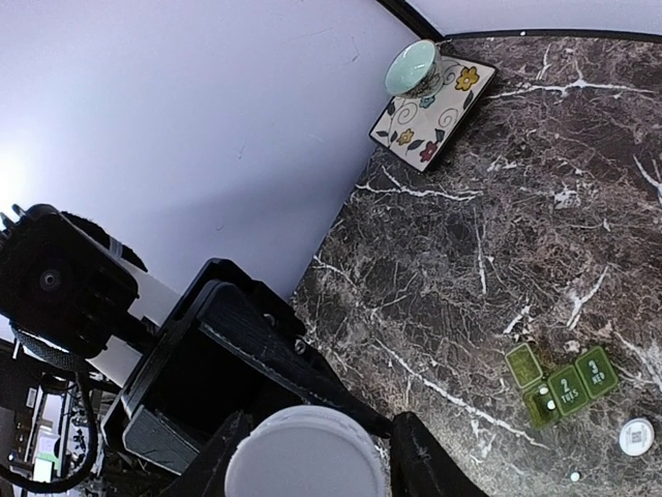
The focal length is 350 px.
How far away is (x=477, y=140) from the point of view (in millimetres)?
453

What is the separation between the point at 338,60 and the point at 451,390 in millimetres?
593

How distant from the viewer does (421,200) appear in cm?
51.0

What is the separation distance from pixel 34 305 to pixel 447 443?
15.40 inches

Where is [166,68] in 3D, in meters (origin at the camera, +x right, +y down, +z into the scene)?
(-0.265, -0.307, 0.511)

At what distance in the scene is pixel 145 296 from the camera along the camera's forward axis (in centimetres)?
14.1

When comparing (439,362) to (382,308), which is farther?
(382,308)

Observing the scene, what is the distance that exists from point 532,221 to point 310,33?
0.505 meters

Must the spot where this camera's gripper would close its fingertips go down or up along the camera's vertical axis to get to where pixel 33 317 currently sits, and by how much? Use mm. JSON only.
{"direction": "up", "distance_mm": 31}

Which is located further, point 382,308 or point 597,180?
point 382,308

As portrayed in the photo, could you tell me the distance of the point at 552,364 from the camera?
0.277 meters

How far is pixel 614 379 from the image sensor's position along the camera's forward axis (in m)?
0.206

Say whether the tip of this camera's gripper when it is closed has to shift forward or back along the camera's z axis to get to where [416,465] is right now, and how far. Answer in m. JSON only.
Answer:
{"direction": "back", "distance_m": 0.025}

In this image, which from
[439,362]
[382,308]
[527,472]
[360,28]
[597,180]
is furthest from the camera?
[360,28]

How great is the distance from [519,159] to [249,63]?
0.468 metres

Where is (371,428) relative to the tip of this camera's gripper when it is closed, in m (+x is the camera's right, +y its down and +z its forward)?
(0.015, 0.001, 0.002)

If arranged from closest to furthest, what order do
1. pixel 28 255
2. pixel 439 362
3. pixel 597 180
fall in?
pixel 28 255 < pixel 597 180 < pixel 439 362

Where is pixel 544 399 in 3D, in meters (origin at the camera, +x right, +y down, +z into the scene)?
(0.205, 0.137, 0.261)

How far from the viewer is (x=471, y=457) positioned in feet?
0.999

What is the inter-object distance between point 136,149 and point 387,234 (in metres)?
0.452

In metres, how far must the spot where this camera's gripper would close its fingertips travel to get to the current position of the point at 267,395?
0.060

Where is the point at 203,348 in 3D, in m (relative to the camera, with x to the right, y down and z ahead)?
(-0.047, 0.039, 0.132)

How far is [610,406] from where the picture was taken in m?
0.214

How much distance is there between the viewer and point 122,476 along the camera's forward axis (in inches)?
99.46

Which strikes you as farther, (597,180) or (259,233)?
(259,233)

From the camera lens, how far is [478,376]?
0.340 m

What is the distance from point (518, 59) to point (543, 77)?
0.067 metres
